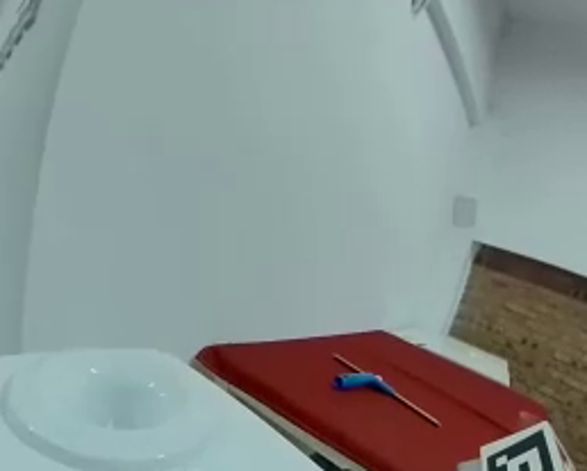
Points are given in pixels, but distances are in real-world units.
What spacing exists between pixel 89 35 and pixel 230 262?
494 millimetres

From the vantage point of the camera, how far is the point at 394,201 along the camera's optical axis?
55.89 inches

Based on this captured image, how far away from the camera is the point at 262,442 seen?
0.28m

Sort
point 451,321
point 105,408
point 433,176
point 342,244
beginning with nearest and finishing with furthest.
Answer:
point 105,408 < point 342,244 < point 433,176 < point 451,321

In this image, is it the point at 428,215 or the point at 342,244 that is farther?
the point at 428,215

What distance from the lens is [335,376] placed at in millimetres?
795

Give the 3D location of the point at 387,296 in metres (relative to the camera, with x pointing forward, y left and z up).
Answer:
(1.608, -0.442, -0.270)

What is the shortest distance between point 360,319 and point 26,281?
1251 mm

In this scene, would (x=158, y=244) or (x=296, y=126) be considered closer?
(x=158, y=244)

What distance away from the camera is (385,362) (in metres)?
1.05

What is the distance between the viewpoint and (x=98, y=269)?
48.4 centimetres

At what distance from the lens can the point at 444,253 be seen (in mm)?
2215

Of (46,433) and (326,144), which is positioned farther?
(326,144)

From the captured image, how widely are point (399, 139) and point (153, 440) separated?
1.34 metres

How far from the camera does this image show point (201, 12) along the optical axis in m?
0.57

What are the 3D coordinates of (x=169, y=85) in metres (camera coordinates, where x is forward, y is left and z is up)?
(0.543, 0.190, 0.255)

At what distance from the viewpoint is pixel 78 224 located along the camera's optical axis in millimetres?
448

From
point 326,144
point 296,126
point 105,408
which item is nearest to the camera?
point 105,408

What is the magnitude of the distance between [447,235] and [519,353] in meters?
0.91

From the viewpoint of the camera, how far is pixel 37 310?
404mm

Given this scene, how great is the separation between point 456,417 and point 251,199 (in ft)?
2.33

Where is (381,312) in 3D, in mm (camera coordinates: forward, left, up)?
(1589, -411, -342)

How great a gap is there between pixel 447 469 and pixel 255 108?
0.77 metres
